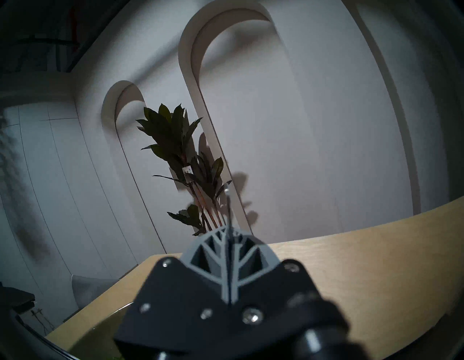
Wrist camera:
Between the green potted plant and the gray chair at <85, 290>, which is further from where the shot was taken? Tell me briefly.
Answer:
The gray chair, I'd say.
